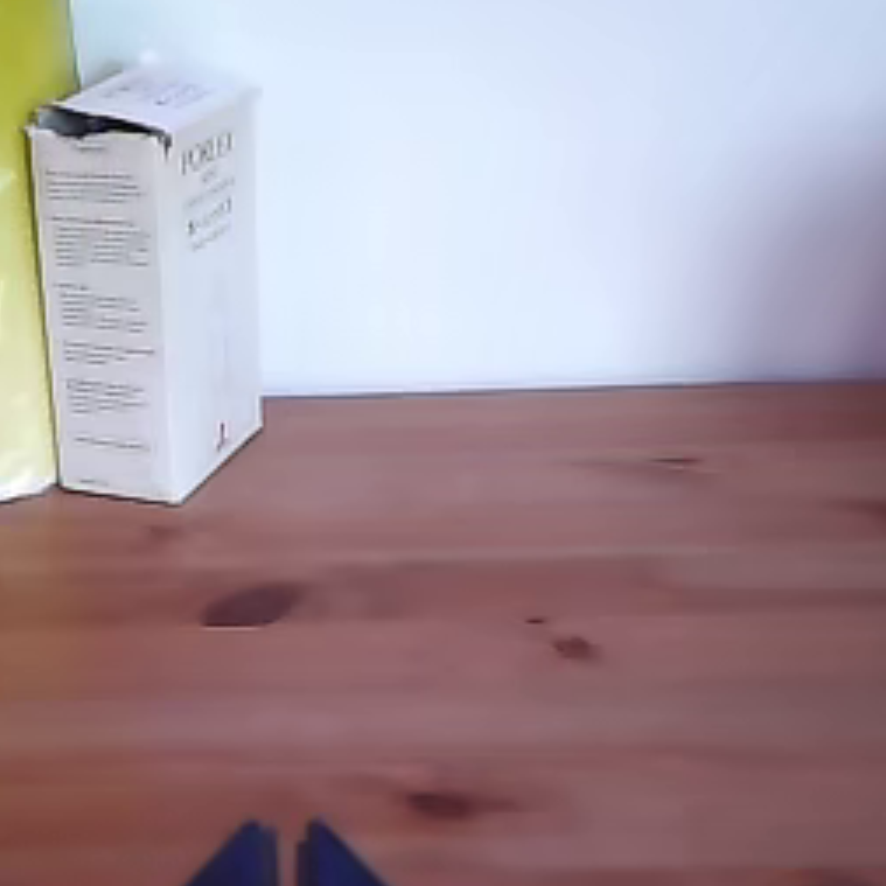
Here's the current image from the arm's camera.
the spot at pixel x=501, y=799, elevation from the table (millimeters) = 0
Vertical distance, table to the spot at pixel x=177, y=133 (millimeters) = 155
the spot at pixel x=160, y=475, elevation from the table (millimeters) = 22
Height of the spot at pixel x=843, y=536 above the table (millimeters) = 0
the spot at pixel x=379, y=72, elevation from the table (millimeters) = 160
